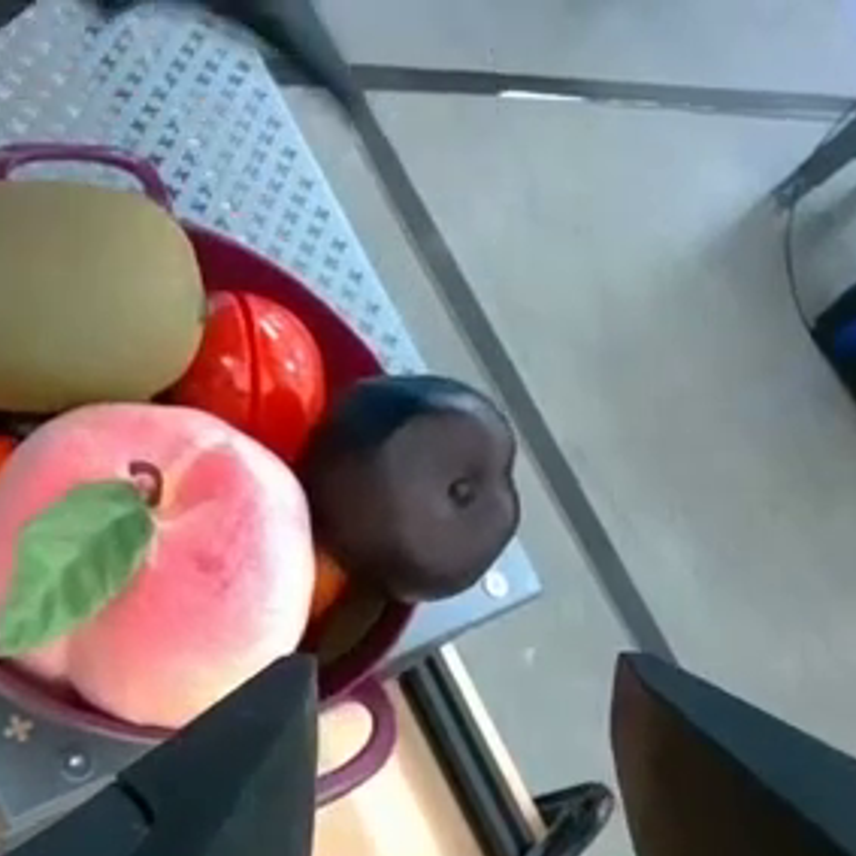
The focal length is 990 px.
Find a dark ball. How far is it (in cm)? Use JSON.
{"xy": [415, 485], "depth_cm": 23.0}
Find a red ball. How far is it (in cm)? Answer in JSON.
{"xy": [249, 367], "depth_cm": 26.6}
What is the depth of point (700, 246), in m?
2.54
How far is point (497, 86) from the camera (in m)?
2.38
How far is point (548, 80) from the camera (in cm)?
250.1
